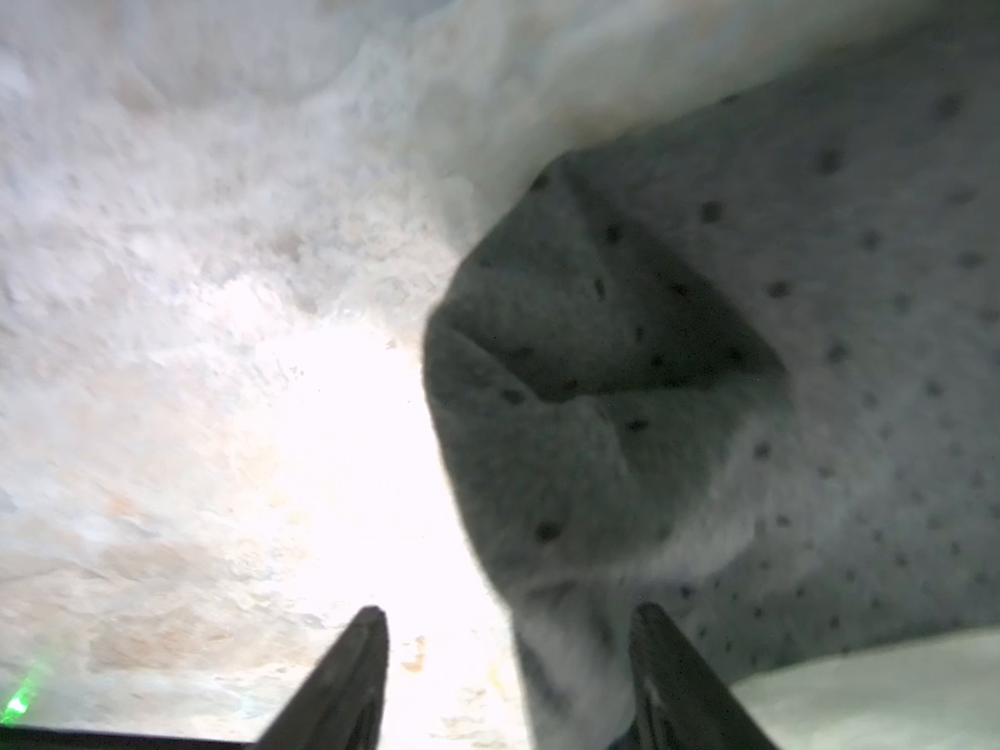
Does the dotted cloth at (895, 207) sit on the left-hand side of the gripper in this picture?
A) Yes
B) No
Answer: B
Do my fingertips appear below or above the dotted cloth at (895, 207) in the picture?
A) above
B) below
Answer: B
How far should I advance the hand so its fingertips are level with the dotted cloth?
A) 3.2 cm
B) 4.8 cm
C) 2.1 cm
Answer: B
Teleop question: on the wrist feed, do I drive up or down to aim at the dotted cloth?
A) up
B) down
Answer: A
